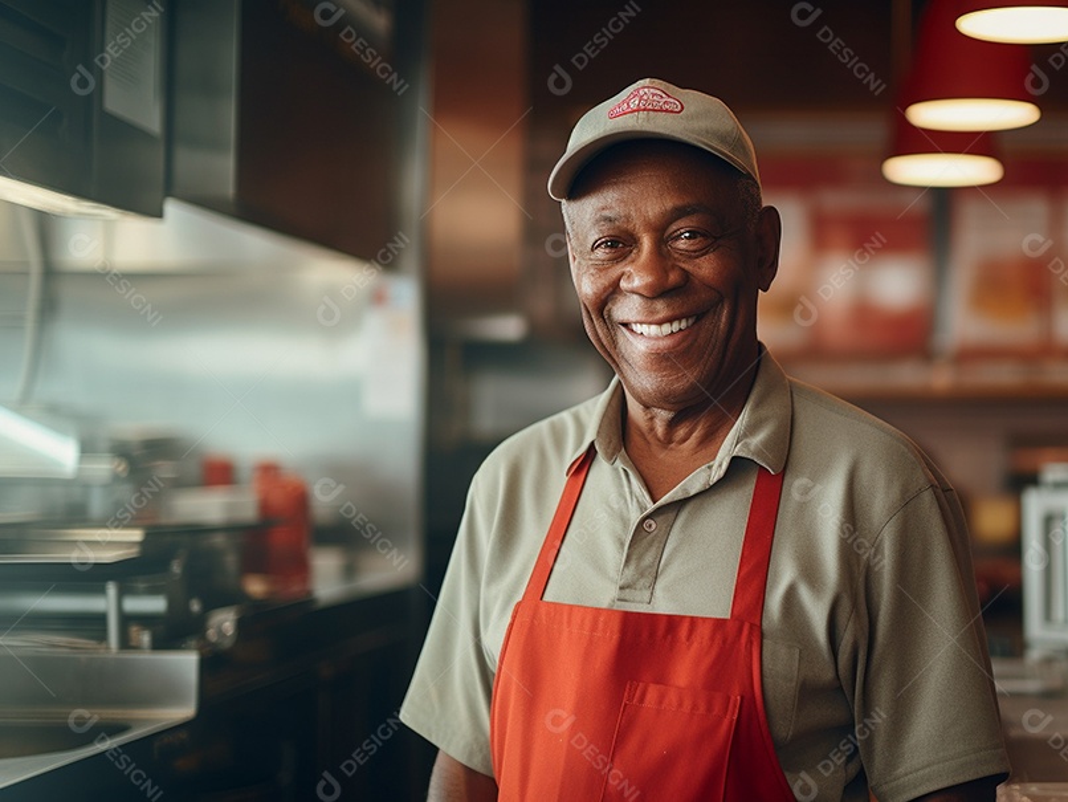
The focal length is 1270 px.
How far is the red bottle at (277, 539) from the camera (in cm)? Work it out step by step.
Edges: (279, 464), (277, 600)
Physical span ≈ 37.2 cm
Span in pixels = √((279 − 277)² + (600 − 464)²) = 136 px
Distance = focal length × physical span / span in pixels = 1270 × 37.2 / 136 = 347.4 cm
